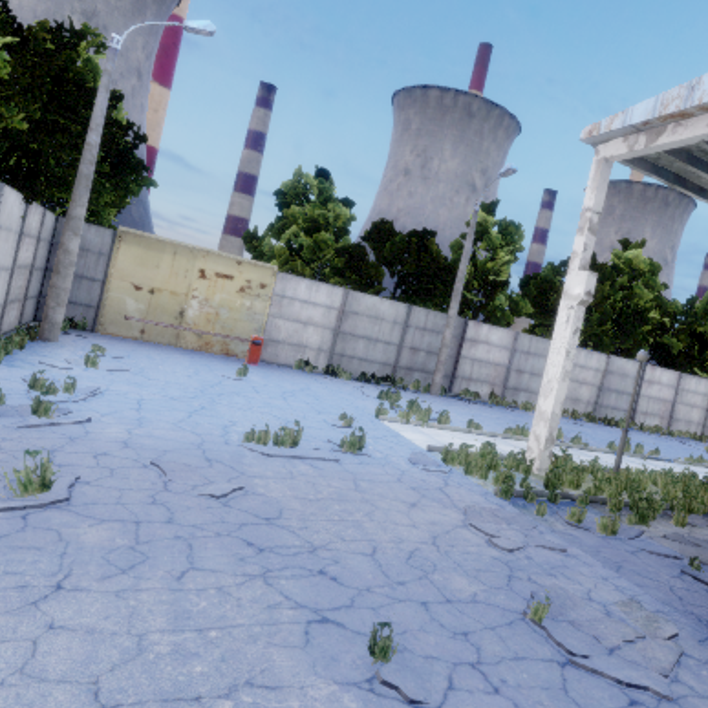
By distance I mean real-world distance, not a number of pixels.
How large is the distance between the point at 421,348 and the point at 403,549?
1987cm

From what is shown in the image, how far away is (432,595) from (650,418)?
1207 inches

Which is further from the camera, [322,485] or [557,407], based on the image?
[557,407]

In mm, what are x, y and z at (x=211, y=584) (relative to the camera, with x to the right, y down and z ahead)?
(-1230, 2063, 5564)

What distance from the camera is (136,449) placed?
30.5 ft

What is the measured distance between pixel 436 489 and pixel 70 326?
16748 mm

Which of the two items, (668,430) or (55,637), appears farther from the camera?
(668,430)

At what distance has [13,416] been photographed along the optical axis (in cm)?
982

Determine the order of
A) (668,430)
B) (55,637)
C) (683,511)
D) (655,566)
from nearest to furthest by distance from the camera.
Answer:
(55,637)
(655,566)
(683,511)
(668,430)

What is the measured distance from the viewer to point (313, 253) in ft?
108

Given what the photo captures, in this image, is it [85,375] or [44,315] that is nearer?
[85,375]

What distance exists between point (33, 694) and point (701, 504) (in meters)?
13.6

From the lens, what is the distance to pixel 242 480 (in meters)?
8.75

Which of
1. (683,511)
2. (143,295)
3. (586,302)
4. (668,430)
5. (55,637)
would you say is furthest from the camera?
(668,430)

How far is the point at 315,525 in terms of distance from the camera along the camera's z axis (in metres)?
7.46

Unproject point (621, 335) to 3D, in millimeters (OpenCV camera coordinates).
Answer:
(15140, -1025, 31164)

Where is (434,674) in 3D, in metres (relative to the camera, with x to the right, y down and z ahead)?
(0.67, 2.54, 4.67)

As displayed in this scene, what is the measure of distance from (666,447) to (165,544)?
82.1ft

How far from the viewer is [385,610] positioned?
559 centimetres

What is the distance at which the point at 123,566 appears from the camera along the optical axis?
565 centimetres

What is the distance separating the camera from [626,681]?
16.0 ft

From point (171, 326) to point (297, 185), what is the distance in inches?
768

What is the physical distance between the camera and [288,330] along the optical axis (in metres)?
24.8
